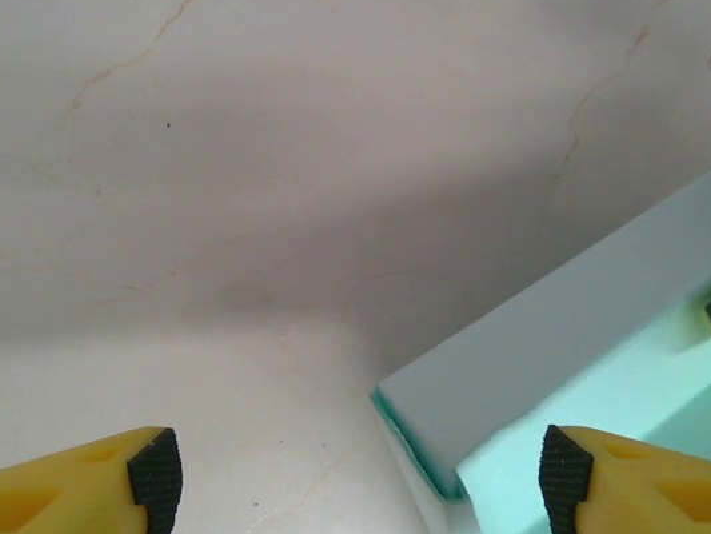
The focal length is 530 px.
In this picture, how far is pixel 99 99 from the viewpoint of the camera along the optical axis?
0.577ft

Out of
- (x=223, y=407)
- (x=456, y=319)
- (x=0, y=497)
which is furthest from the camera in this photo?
(x=456, y=319)

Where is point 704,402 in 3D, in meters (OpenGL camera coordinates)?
(0.145, -0.056, -0.217)

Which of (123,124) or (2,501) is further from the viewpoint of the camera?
(123,124)

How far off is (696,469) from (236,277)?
0.465ft

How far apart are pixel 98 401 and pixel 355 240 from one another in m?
0.101

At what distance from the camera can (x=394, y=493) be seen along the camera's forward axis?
186mm

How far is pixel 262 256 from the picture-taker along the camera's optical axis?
183 millimetres

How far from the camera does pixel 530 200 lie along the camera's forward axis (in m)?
0.210

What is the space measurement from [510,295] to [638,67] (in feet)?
0.396

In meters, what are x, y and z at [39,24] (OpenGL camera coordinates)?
(-0.107, 0.082, -0.174)

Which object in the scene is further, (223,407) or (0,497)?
(223,407)

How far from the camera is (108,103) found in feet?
0.578

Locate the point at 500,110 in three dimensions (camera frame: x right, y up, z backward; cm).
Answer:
(5.9, 6.3, -21.1)

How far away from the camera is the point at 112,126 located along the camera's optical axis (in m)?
0.176

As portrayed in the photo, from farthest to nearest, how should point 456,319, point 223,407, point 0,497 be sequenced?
point 456,319, point 223,407, point 0,497

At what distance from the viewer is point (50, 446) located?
163 millimetres

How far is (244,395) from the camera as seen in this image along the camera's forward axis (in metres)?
0.178

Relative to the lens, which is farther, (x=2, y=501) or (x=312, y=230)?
(x=312, y=230)

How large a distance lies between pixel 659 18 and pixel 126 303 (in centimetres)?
25.5

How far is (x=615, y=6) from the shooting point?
0.229 m

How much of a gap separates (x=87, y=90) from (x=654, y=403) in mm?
241

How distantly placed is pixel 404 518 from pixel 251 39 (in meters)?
0.181
